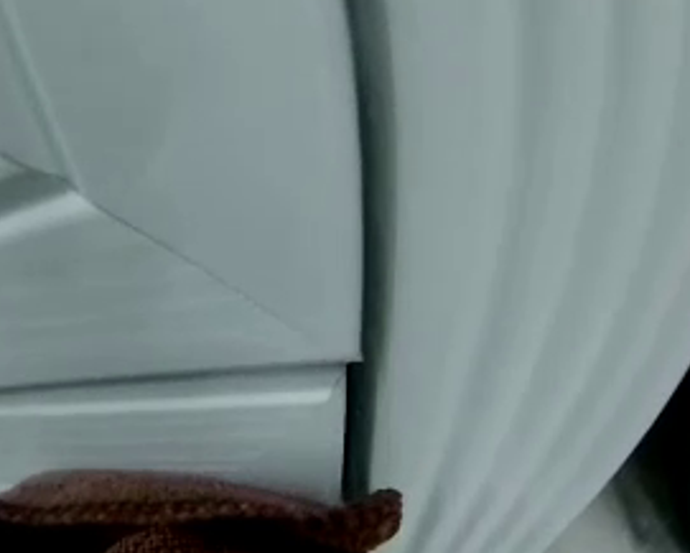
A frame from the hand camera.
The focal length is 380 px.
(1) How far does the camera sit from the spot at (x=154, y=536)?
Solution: 0.055 m
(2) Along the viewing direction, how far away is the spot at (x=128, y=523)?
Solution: 0.054 m
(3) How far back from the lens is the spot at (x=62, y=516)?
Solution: 0.049 m
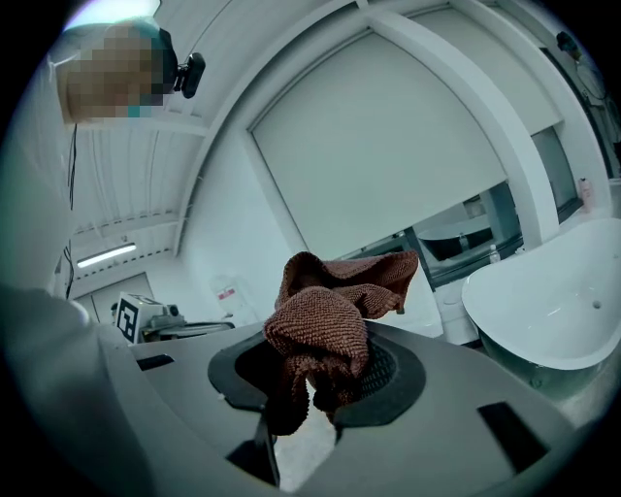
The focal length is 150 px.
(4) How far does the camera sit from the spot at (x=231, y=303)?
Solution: 1.451 m
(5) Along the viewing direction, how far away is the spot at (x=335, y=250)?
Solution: 1.088 m
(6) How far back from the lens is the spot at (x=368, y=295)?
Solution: 0.087 m
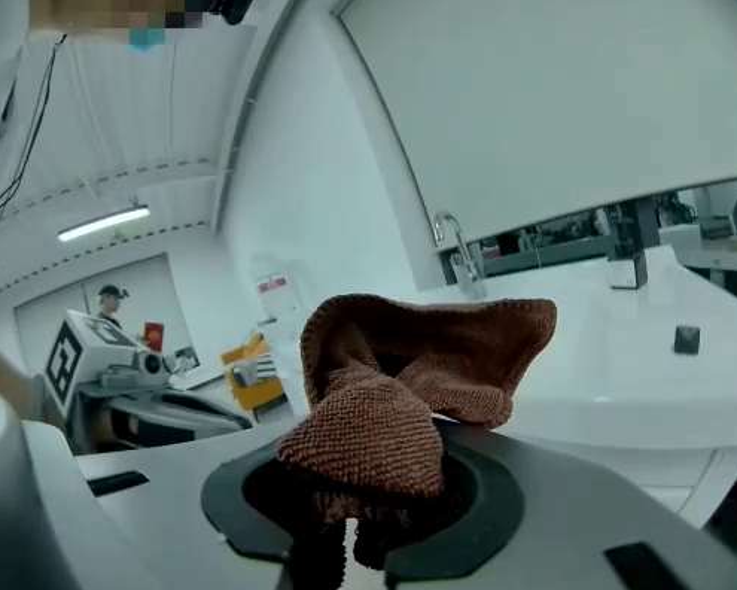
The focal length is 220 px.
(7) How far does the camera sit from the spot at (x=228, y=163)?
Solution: 2.037 m
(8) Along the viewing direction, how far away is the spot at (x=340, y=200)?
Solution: 1.068 m
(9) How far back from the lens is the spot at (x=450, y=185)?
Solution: 0.794 m
